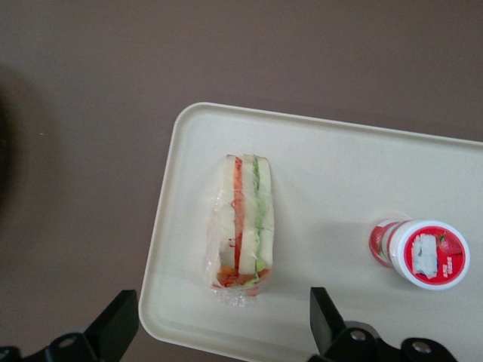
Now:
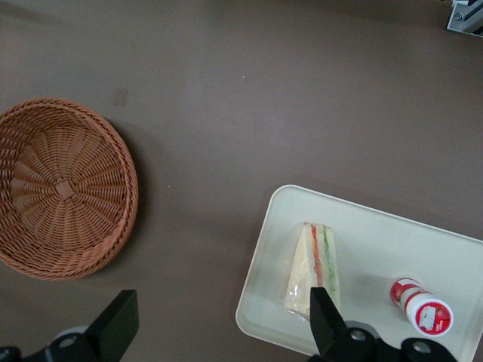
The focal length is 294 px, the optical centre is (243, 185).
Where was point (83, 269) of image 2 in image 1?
out of view
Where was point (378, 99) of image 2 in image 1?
out of view
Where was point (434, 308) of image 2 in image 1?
[433, 237]
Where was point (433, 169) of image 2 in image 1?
[401, 54]
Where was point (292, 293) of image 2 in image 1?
[215, 261]
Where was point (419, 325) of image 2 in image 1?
[414, 270]
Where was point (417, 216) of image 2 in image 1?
[390, 124]
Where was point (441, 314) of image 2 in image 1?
[447, 245]
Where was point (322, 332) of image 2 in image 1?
on the gripper
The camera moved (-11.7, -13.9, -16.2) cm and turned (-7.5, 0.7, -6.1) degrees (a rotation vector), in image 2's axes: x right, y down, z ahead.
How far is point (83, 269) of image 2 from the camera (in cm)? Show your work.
In image 1: out of view, so can't triangulate
Depth by eye: about 46.5 cm
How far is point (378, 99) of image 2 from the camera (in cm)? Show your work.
In image 1: out of view, so can't triangulate
Depth by eye: about 46.6 cm
